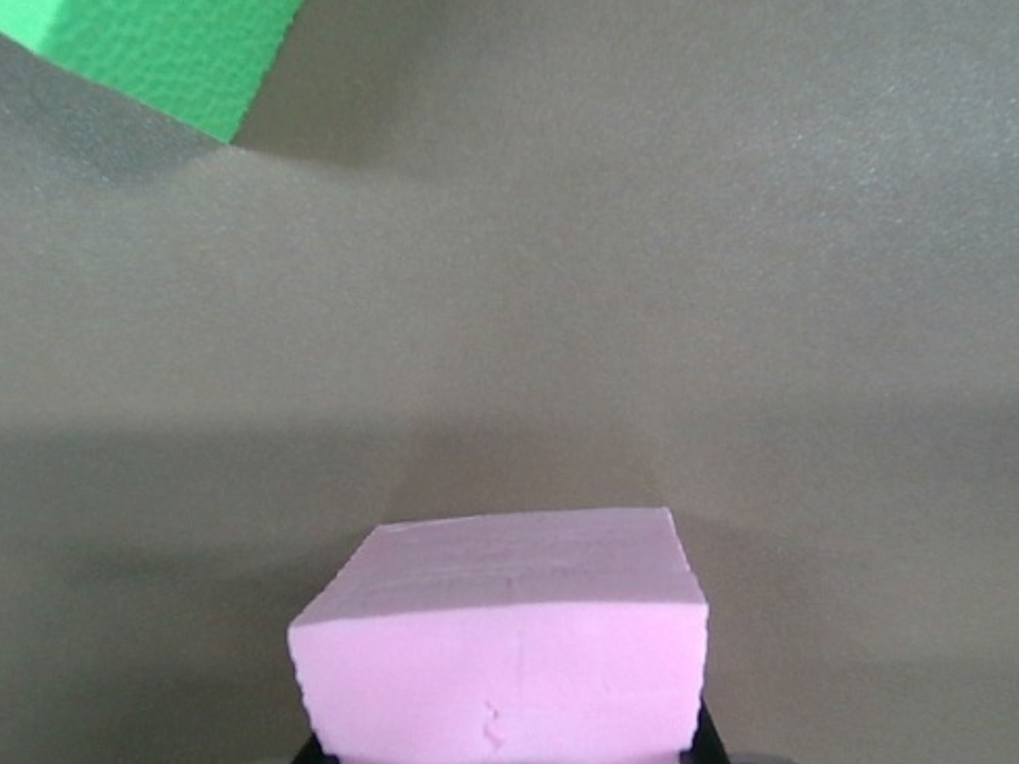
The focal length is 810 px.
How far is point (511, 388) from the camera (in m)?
0.174
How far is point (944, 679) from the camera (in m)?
0.182
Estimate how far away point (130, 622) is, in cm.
18.2
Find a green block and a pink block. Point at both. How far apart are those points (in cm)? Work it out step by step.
Green block: at (164, 3), depth ≈ 12.6 cm
Pink block: at (499, 666), depth ≈ 12.0 cm
Offset across the image ≈ 11.5 cm
Depth offset = 12.6 − 12.0 = 0.6 cm
Distance = √(offset across the image² + depth offset²) = √(11.5² + 0.6²) = 11.5 cm
